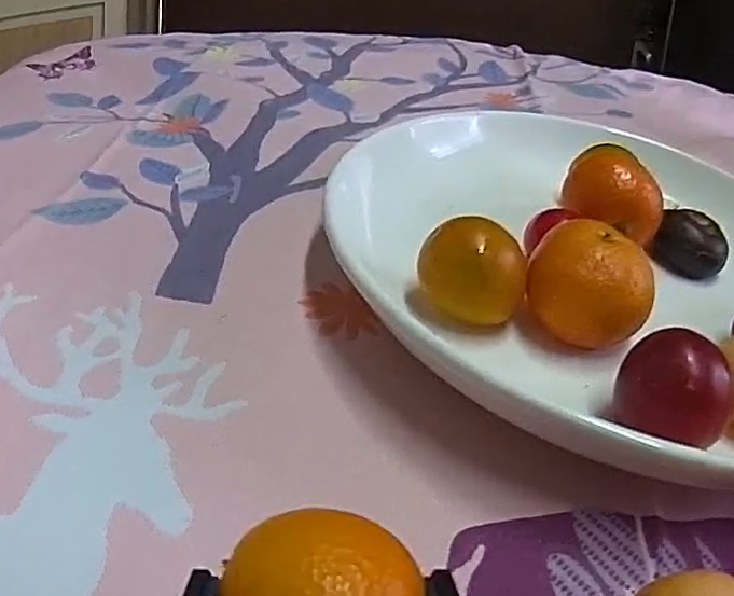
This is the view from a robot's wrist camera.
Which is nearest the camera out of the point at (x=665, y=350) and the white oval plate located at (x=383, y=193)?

Of the white oval plate located at (x=383, y=193) and the point at (x=665, y=350), the one nearer the lens is the point at (x=665, y=350).

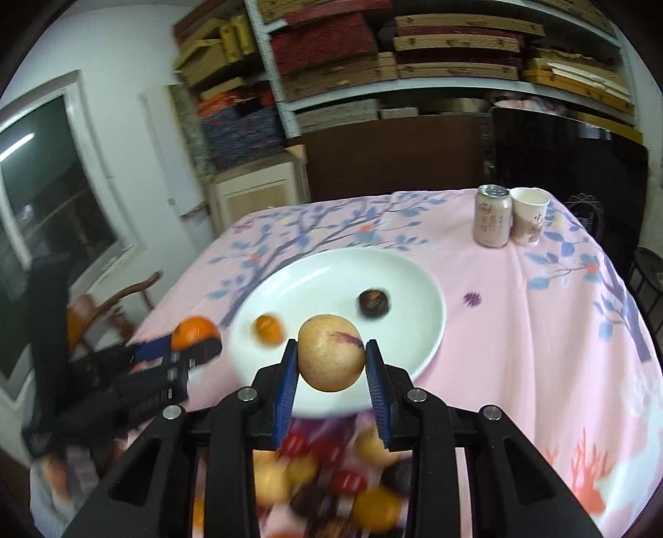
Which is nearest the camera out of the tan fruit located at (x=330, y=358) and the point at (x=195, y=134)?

Of the point at (x=195, y=134) and the tan fruit located at (x=330, y=358), the one nearer the lens is the tan fruit located at (x=330, y=358).

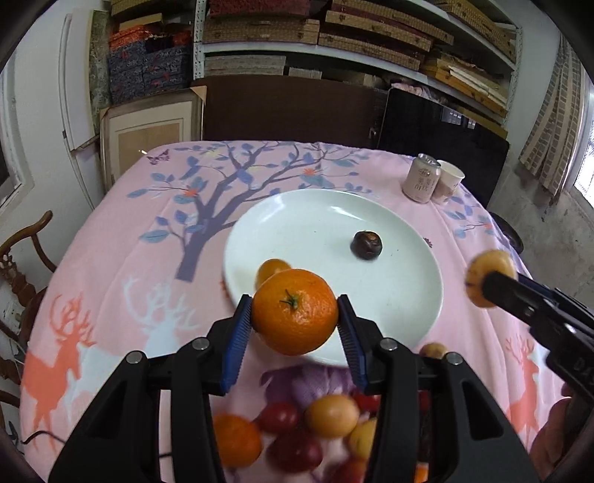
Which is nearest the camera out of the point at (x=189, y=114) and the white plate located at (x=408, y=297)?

Of the white plate located at (x=408, y=297) and the point at (x=189, y=114), the one nearer the lens is the white plate located at (x=408, y=297).

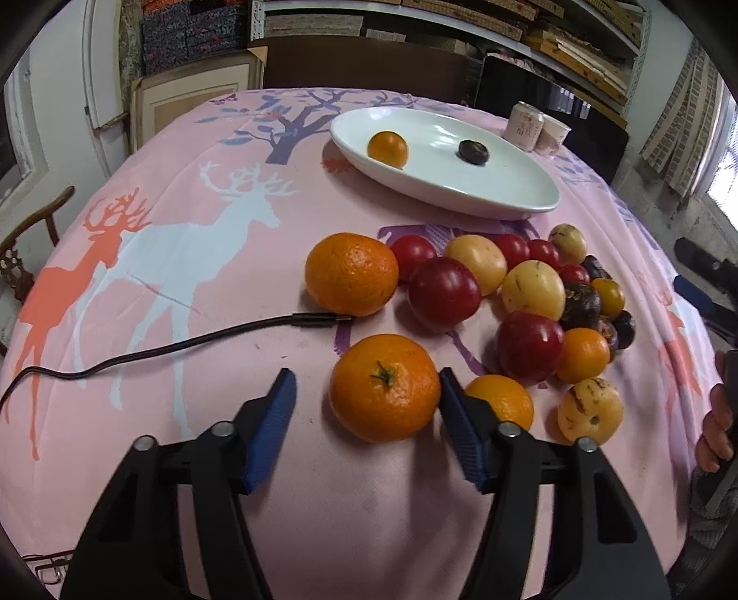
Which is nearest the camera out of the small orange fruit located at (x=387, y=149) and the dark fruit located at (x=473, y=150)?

Of the dark fruit located at (x=473, y=150) and the small orange fruit located at (x=387, y=149), the one nearer the lens is the small orange fruit.

